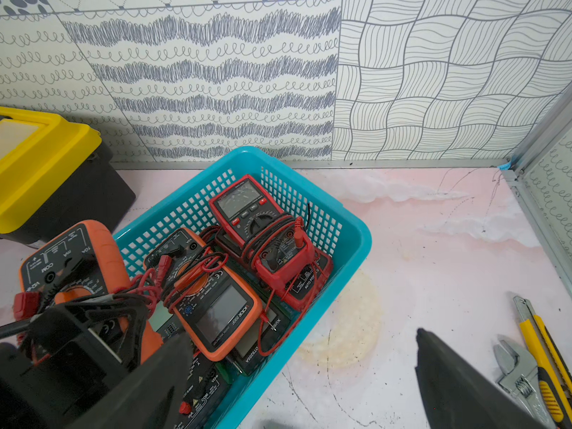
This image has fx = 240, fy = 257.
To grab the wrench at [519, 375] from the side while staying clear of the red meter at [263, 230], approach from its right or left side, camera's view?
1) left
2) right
2
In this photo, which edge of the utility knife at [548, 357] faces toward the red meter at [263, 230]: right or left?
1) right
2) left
2
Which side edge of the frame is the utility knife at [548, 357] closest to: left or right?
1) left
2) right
2
